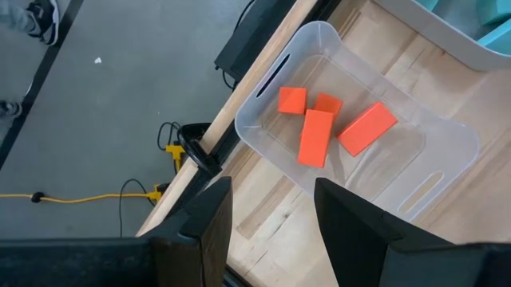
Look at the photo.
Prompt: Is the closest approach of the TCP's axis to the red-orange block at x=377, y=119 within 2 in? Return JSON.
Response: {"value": false}

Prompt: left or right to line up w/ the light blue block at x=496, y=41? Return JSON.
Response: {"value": "right"}

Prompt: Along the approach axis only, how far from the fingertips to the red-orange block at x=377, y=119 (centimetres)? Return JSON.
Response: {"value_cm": 17.5}

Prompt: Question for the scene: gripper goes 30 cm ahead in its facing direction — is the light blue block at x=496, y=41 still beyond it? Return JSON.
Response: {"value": false}

